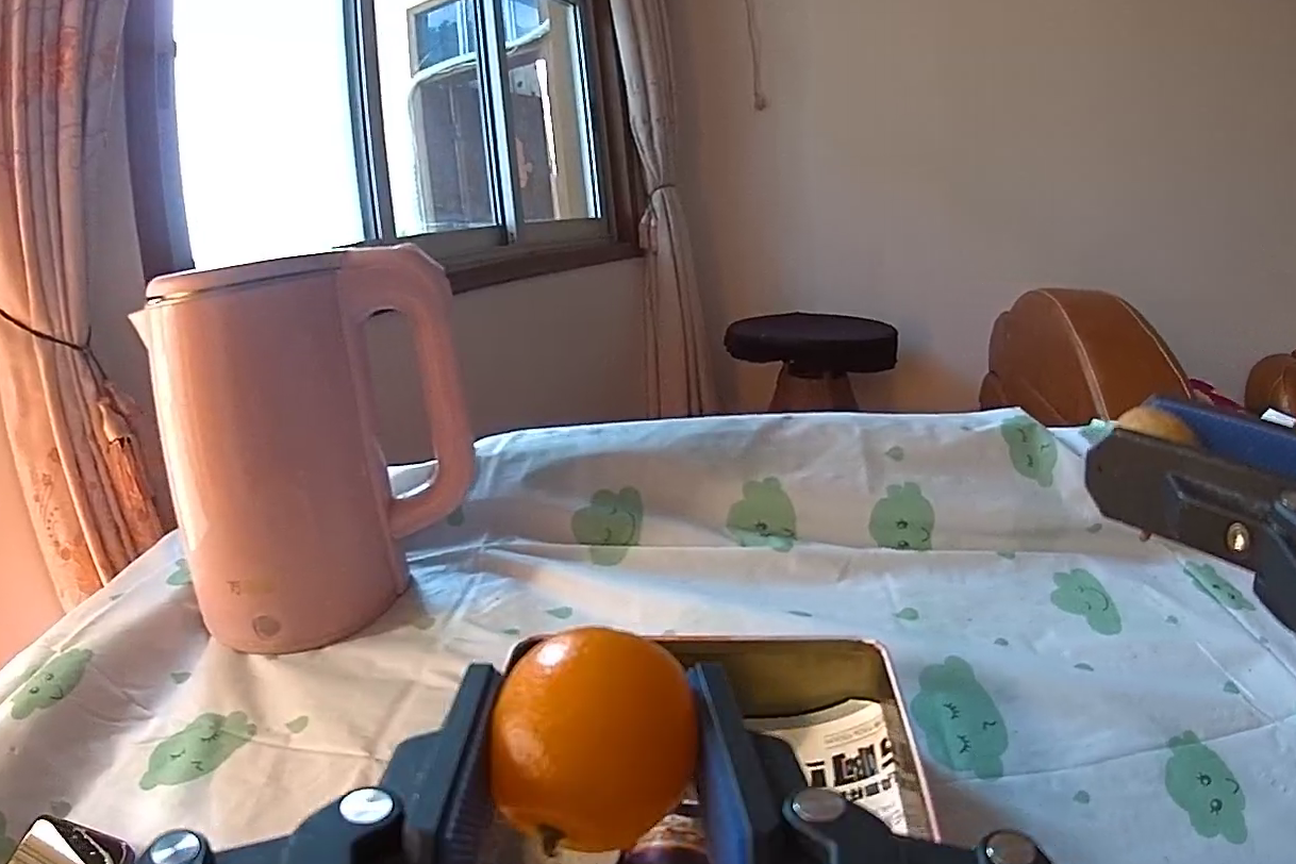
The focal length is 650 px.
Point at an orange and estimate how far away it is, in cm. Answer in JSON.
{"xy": [591, 733], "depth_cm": 9.4}
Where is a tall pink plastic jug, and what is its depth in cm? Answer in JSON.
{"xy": [289, 513], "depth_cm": 32.0}
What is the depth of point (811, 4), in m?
1.810
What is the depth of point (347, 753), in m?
0.263
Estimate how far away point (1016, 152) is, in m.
1.725
